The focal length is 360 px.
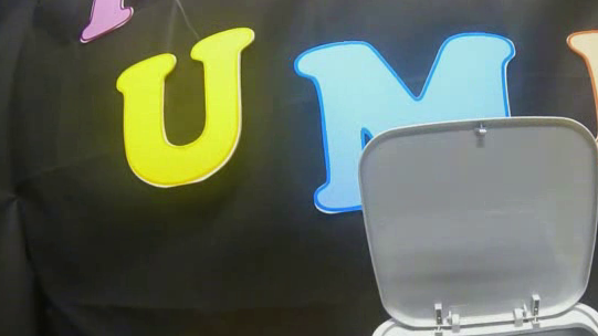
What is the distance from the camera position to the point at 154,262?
2.166 feet

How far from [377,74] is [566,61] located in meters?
0.326

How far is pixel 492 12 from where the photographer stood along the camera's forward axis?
49.2 centimetres

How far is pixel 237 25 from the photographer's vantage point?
24.11 inches

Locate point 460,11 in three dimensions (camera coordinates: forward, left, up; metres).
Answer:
(0.507, -0.238, 0.319)

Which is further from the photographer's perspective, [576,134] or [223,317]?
[223,317]

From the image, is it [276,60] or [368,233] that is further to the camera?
[276,60]

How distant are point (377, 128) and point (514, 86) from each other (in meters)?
0.236

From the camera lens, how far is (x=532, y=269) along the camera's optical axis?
9.44 inches

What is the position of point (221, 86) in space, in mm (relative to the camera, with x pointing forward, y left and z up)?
(600, 145, 163)

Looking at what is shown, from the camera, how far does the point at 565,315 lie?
0.223 m

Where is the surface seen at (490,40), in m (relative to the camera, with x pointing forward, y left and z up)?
(0.489, -0.285, 0.257)

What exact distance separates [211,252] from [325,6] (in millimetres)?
525

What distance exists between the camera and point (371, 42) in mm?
545

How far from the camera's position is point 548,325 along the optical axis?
223mm

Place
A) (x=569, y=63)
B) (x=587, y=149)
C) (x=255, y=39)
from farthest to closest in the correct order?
(x=255, y=39) → (x=569, y=63) → (x=587, y=149)

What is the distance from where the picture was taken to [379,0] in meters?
0.547

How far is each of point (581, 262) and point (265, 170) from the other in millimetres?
476

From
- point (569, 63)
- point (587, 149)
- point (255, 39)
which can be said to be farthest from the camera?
point (255, 39)

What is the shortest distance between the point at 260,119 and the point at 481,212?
42.2 centimetres

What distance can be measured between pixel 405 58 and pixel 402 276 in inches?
15.95

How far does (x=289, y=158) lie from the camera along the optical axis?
22.58 inches

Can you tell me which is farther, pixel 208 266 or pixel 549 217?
pixel 208 266
